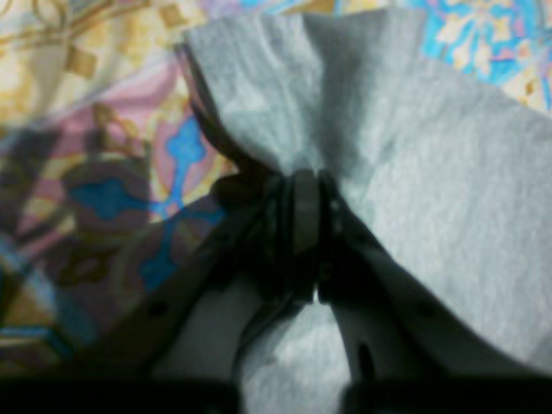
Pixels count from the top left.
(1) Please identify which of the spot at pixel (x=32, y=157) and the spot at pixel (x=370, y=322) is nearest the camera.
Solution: The spot at pixel (x=370, y=322).
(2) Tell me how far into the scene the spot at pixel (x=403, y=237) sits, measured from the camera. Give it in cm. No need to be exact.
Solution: 16 cm.
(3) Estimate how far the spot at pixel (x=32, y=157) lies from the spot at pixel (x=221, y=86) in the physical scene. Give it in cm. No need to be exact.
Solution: 6 cm.
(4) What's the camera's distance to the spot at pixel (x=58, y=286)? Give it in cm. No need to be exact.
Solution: 11 cm.
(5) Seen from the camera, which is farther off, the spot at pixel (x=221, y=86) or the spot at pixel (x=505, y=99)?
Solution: The spot at pixel (x=505, y=99).
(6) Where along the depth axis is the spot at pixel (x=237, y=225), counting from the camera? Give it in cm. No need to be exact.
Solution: 9 cm.
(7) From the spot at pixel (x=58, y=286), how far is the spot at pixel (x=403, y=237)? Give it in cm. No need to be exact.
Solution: 15 cm.
